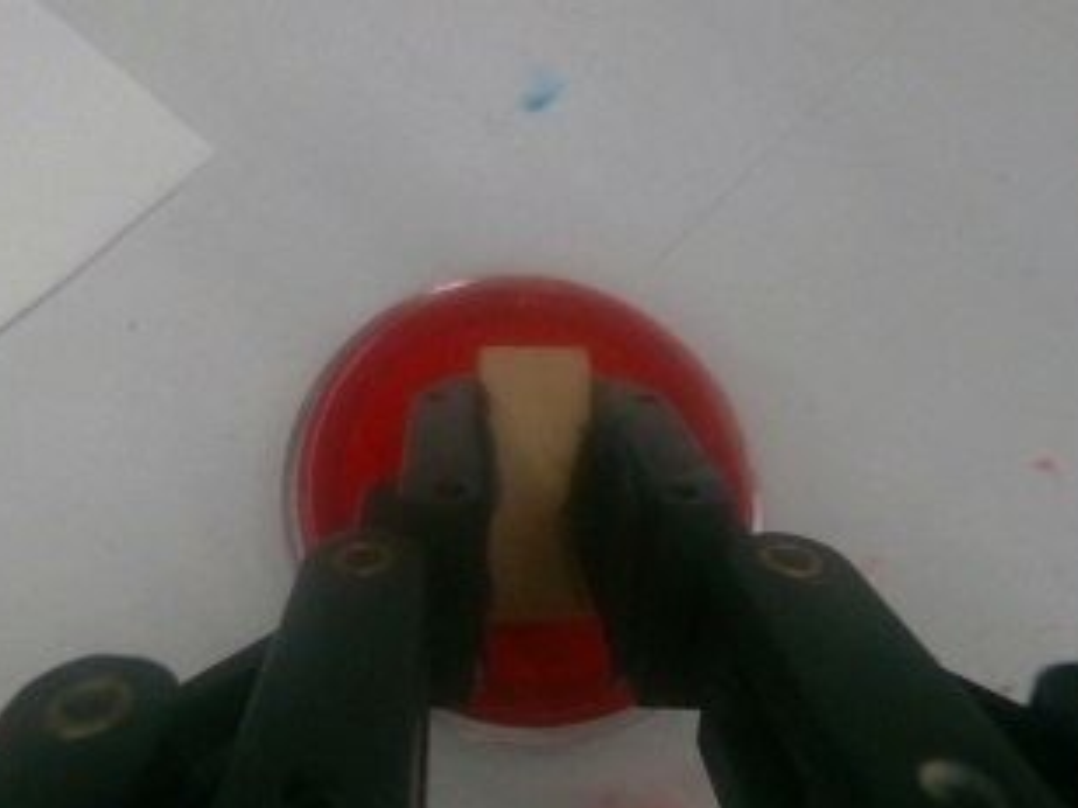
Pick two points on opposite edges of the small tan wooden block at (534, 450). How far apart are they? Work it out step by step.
True span: about 3.6 cm
Endpoints: (533, 347), (537, 623)
Apparent span = sqrt((537 - 533)^2 + (623 - 347)^2) = 276 px
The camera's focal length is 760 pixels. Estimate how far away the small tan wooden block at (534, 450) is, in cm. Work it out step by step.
Distance from the camera = focal length * true span / apparent span = 760 * 3.6 / 276 = 9.9 cm
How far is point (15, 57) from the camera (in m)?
0.16
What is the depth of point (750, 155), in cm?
17.1
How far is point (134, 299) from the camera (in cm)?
14.6
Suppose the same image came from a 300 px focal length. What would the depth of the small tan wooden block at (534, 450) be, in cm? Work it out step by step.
Distance from the camera = focal length * true span / apparent span = 300 * 3.6 / 276 = 3.9 cm
